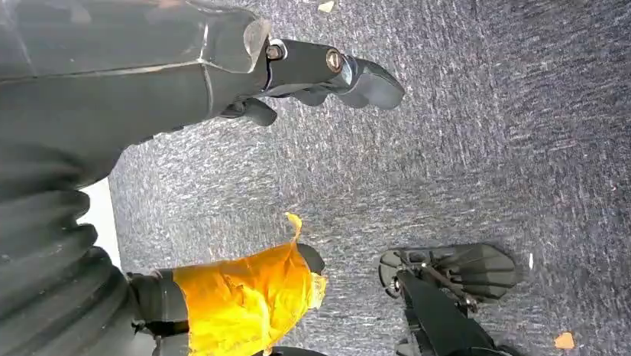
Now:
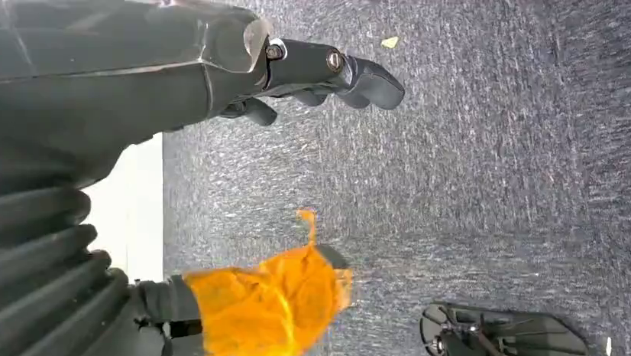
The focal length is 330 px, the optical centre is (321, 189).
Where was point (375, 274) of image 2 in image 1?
[334, 232]
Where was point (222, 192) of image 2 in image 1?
[174, 175]
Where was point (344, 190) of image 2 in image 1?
[296, 157]
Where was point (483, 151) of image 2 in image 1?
[420, 105]
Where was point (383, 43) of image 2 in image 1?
[319, 8]
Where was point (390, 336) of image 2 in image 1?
[354, 287]
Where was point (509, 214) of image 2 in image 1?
[446, 160]
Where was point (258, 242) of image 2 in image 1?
[218, 219]
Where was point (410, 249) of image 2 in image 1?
[364, 205]
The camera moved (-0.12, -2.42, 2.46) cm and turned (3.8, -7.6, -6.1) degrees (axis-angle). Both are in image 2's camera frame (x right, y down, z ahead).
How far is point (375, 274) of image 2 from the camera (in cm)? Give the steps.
Same point in image 1: (334, 232)
Lens distortion: small
With the camera's turn undone = (334, 232) rotated by (-3.8, 7.6, 6.1) degrees = (373, 259)
Shift in y = 259 - 274 = -15 px
Pixels from centre = 259 - 189 = 70 px
Depth = (focal length × move down - pixels from centre × move ahead) / shift = (330 × (-2.42) - 70 × 2.46) / (-15) = (-798.6 - 172.2) / (-15) = -970.8 / (-15) = 64.7 cm
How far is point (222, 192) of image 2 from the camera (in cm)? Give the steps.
Same point in image 1: (174, 175)
Lens distortion: small
With the camera's turn undone = (174, 175) rotated by (-3.8, 7.6, 6.1) degrees = (225, 185)
Shift in y = 185 - 192 = -7 px, too small to triangulate
Estimated depth ≈ 97.2 cm
